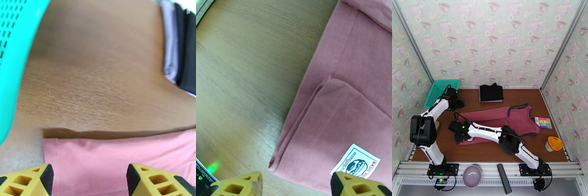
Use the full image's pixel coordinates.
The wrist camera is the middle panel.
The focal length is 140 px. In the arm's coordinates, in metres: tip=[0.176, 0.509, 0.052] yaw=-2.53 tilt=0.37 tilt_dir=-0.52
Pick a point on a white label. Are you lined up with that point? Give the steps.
White label: at (354, 164)
Going straight down, the gripper lands at: (308, 152)
Offset right in the image ≈ 0.047 m
Offset up in the image ≈ -0.012 m
Image right, in the arm's axes = (cos(yaw), sin(yaw)) = (cos(-2.53), sin(-2.53)) = (-0.819, -0.574)
Image up, in the arm's axes = (-sin(yaw), cos(yaw)) = (0.574, -0.819)
Move = offset right * image right + offset up * image up = 0.047 * (-0.819, -0.574) + (-0.012) * (0.574, -0.819) = (-0.045, -0.017) m
Target = tip + move = (0.176, 0.509) + (-0.045, -0.017) = (0.131, 0.492) m
Distance to move = sqrt((-0.045)^2 + (-0.017)^2) = 0.048 m
Lined up (within 0.02 m)? 0.048 >= 0.02, so no
